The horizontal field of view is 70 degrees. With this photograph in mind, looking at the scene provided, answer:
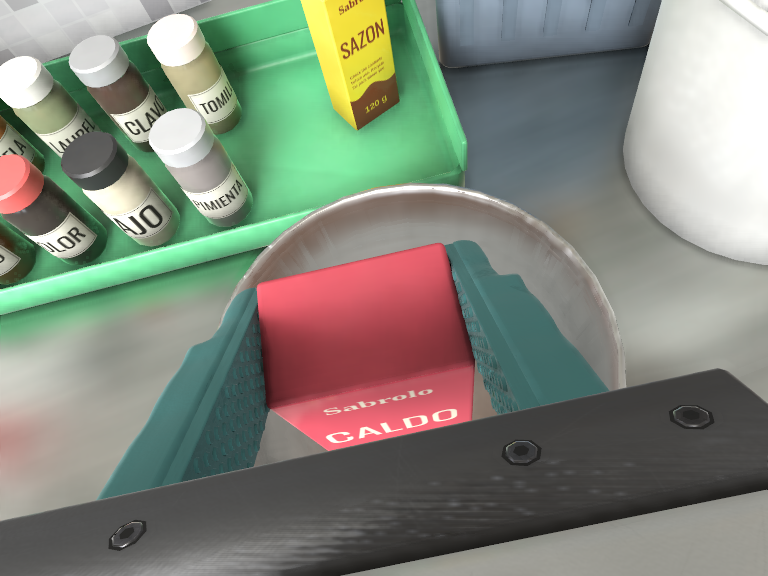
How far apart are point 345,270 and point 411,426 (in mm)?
71

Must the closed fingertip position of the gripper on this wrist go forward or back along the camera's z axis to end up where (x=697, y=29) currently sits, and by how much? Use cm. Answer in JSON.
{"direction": "forward", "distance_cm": 11.9}

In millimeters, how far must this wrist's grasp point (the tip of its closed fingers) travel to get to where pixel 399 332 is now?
35

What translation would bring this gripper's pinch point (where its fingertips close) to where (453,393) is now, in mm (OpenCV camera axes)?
(29, 30, -15)

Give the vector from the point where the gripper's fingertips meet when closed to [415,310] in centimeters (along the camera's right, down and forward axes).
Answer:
(1.6, 0.3, -2.9)

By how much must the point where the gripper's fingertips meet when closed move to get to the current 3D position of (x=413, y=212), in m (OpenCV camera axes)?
(0.028, -0.055, 0.188)

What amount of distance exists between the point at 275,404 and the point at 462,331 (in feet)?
0.181

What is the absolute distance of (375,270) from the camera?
0.536 feet

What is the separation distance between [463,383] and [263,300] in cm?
6.5

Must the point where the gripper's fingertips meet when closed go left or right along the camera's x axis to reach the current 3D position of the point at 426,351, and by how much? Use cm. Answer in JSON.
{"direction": "right", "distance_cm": 1.9}

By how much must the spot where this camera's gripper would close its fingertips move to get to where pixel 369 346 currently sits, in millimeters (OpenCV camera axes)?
(3, 13, -32)

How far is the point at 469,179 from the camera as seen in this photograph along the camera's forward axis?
1.558 ft

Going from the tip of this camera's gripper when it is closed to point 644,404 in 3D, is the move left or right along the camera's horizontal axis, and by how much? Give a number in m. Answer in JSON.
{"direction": "right", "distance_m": 0.041}

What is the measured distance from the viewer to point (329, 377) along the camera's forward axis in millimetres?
151

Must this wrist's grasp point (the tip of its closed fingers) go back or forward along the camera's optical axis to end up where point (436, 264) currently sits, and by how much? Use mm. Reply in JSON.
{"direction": "back", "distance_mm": 24}

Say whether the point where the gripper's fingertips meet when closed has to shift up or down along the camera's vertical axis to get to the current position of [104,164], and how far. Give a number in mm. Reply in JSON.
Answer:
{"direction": "up", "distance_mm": 93}

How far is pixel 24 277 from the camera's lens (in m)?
0.489

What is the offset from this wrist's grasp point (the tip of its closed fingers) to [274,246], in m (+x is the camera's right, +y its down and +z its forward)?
(-0.063, -0.030, 0.166)

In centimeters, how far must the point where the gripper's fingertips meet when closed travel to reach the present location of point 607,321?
17.4

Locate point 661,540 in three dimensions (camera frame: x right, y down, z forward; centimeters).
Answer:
(2.6, 2.3, 5.1)
